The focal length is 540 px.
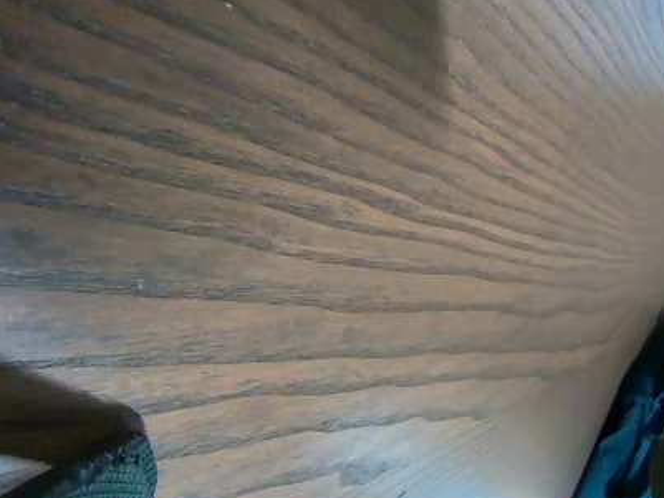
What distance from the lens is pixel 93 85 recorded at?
0.075m

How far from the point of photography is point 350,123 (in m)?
0.111

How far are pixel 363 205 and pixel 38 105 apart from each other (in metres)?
0.068

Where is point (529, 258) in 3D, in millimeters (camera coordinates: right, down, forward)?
(82, 4, 214)

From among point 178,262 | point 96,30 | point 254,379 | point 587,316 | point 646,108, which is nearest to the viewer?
point 96,30

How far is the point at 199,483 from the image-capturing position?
0.117 metres

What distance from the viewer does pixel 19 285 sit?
7.7 centimetres

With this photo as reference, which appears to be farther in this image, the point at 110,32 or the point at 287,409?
the point at 287,409

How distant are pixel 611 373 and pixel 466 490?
1.021ft

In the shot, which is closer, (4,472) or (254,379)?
(4,472)

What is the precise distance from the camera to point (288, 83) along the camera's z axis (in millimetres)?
97

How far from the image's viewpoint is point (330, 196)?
0.114 m

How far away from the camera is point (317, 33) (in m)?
0.097

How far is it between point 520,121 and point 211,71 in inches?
4.43

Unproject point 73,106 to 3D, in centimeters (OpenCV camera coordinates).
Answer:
(-3.3, -1.8, 7.4)

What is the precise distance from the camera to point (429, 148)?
0.134 metres

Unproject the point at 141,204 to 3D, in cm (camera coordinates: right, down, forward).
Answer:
(-2.8, -0.7, 8.5)

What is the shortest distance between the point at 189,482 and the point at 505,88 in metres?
0.129

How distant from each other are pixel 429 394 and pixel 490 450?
112 millimetres

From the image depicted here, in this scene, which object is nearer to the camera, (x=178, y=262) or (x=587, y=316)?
(x=178, y=262)

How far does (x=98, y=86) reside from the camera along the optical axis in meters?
0.075

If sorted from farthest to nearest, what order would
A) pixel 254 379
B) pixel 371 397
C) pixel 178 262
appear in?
pixel 371 397 → pixel 254 379 → pixel 178 262

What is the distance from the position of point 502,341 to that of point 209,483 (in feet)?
0.482
